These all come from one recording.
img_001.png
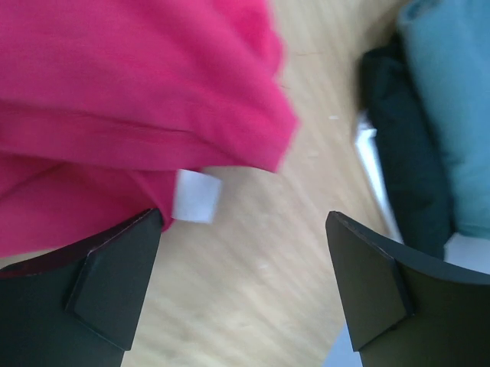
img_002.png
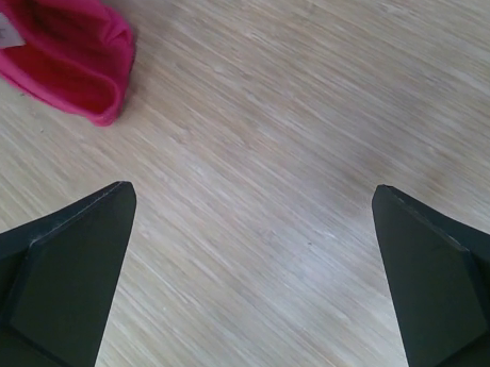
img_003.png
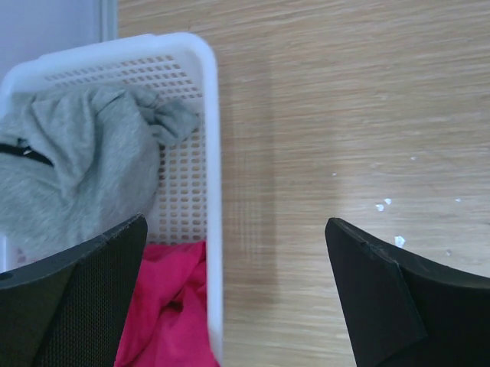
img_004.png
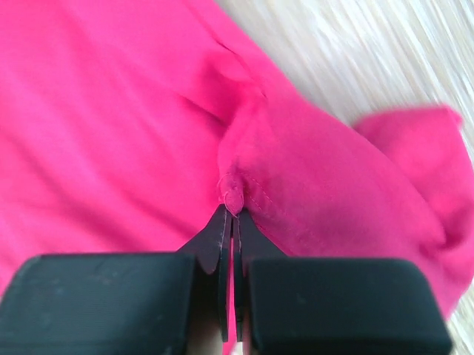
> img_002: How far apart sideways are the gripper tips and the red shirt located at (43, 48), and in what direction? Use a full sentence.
The left/right displacement of the red shirt located at (43, 48) relative to the tool tip is 17.2 cm to the left.
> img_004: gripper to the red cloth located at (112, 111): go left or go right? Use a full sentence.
To center on the red cloth located at (112, 111), the arm must translate left.
